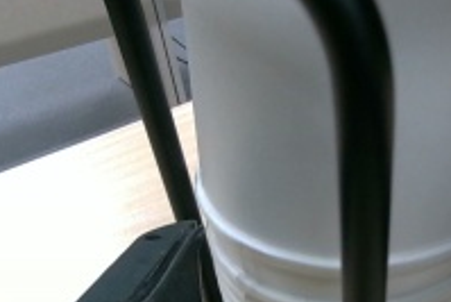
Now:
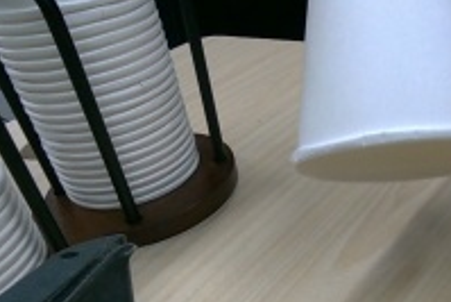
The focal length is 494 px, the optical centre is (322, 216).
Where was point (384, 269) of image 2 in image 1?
out of view
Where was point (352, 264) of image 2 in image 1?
out of view
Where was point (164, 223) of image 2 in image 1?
out of view
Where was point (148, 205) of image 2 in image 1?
out of view
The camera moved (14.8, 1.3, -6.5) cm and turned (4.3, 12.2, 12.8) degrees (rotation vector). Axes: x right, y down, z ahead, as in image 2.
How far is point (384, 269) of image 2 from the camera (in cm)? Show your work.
In image 1: out of view, so can't triangulate
Depth by eye ~ 21.5 cm
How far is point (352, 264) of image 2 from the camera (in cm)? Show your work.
In image 1: out of view, so can't triangulate
Depth by eye ~ 21.9 cm
